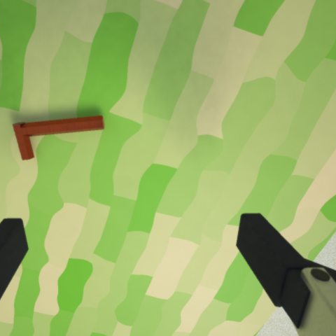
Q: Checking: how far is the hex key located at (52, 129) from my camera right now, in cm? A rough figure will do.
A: 12 centimetres
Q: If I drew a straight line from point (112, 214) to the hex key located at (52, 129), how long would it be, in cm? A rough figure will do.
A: 7 centimetres
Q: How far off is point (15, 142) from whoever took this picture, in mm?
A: 129 millimetres
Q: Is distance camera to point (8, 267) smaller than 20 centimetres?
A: yes
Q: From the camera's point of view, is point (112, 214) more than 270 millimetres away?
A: no
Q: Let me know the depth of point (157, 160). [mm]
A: 147 millimetres
